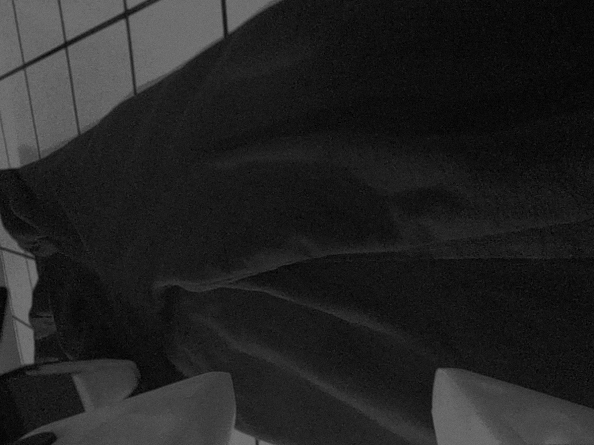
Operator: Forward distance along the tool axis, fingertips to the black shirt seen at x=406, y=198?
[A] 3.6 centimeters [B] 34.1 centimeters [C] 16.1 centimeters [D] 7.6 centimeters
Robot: [D]
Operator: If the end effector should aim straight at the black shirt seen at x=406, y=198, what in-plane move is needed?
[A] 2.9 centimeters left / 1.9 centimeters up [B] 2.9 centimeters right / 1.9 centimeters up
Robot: [B]
